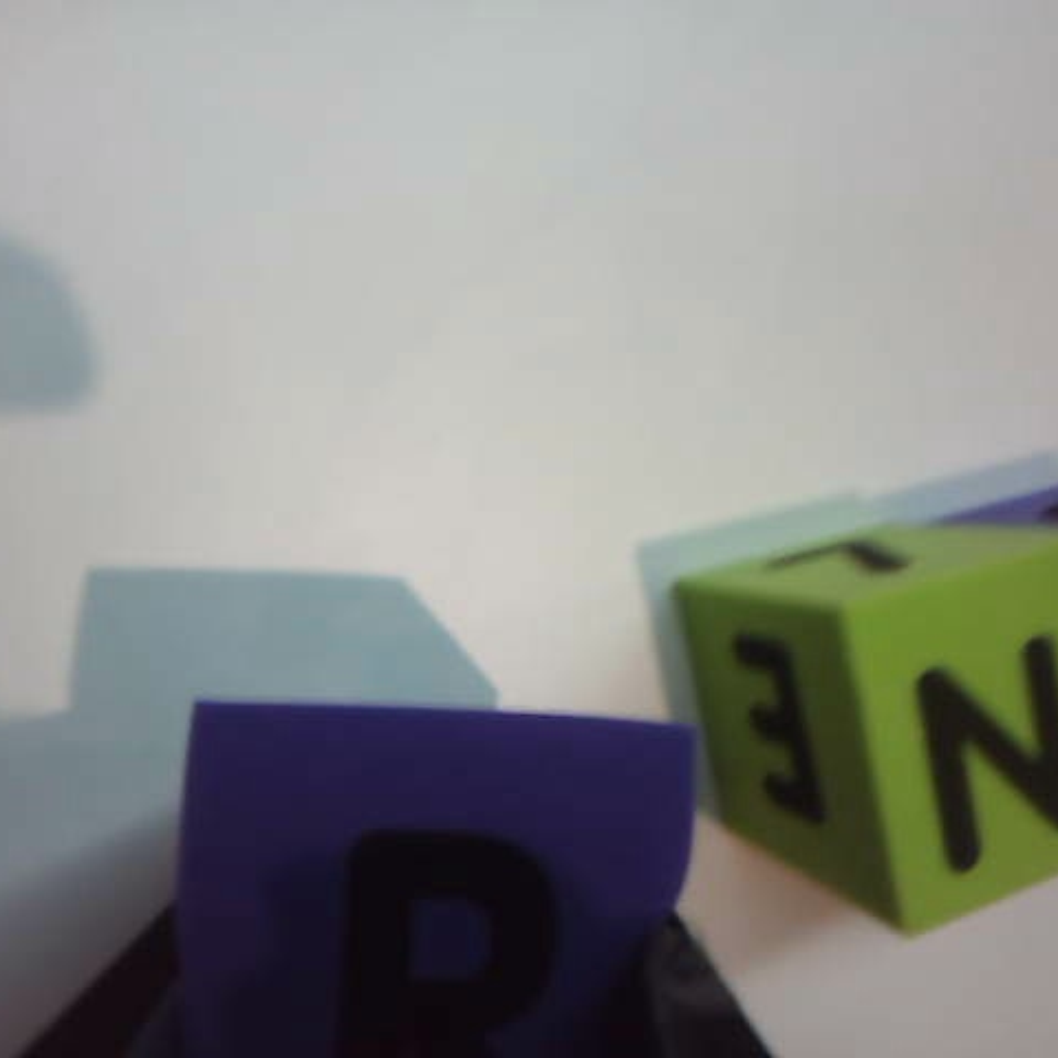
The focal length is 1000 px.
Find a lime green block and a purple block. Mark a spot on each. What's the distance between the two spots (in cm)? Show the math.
Lime green block: at (915, 699), depth: about 14.6 cm
Purple block: at (534, 836), depth: about 9.4 cm
Gap in the image plane: about 5.6 cm
Depth gap = 14.6 - 9.4 = 5.2 cm
Straight-line distance = sqrt(gap in the image plane^2 + depth gap^2) = sqrt(5.6^2 + 5.2^2) = 7.6 cm
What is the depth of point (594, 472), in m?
0.183
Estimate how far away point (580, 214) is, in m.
0.182
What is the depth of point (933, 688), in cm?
14.7
